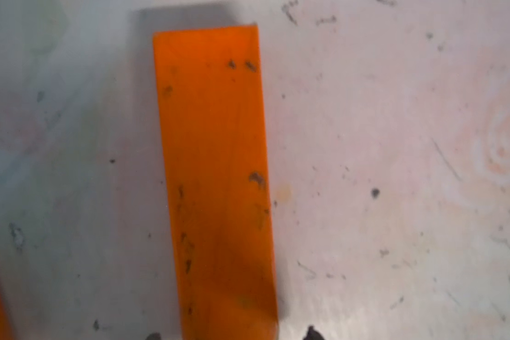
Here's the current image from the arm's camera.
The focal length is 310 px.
**How would the gripper need to translate, in its own coordinates, for its tips to touch the orange block @ column 216, row 191, in inches? Format: JSON Use signs: + is right and down and forward.**
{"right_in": -0.2, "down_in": -1.8, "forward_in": 0.2}

